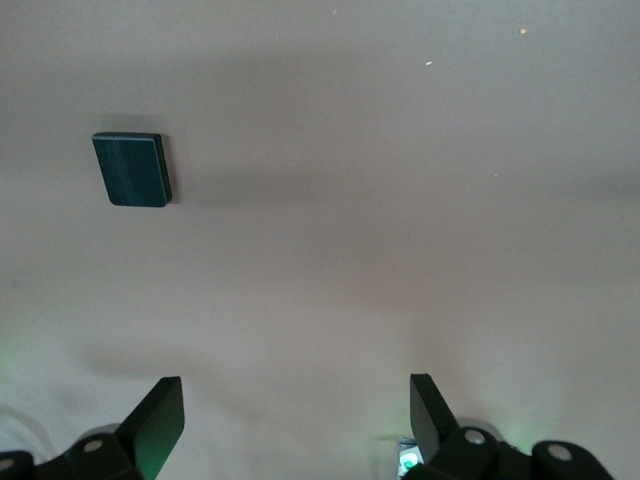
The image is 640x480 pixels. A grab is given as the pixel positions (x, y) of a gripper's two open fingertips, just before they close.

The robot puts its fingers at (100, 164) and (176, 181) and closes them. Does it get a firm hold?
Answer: Yes

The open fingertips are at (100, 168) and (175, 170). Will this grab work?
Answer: Yes

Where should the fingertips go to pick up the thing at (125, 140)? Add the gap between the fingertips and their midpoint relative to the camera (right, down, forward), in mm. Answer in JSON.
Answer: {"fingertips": [[94, 130], [172, 163]], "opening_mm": 90, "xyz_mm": [-209, -105, 426]}

